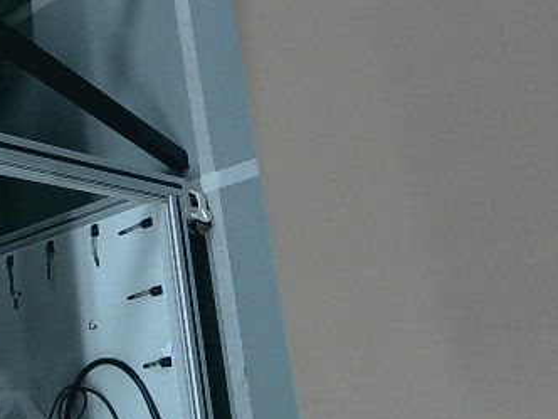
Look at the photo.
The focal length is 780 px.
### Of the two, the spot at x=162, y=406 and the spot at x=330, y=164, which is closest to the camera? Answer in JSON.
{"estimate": "spot at x=330, y=164"}

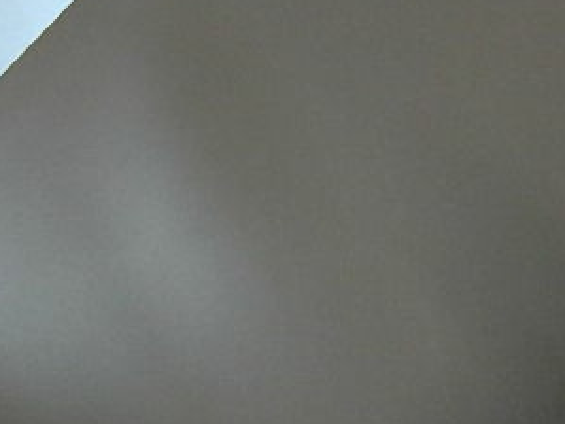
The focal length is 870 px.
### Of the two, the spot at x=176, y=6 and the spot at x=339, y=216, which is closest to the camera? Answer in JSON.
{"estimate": "spot at x=339, y=216"}

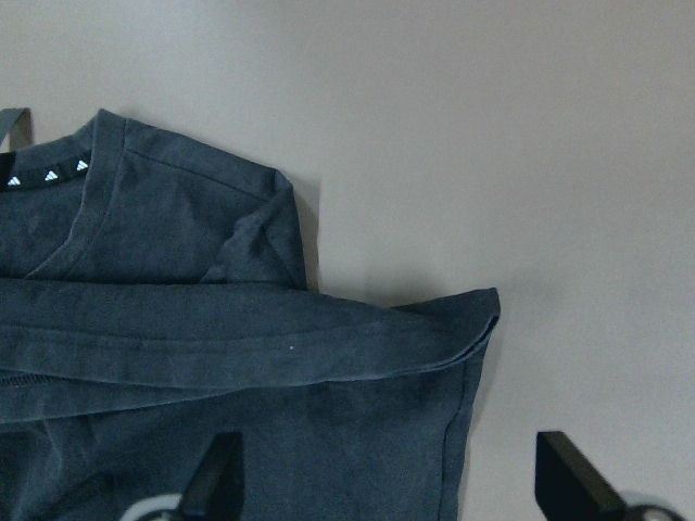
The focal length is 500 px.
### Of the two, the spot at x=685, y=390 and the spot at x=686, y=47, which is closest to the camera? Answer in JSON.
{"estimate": "spot at x=685, y=390"}

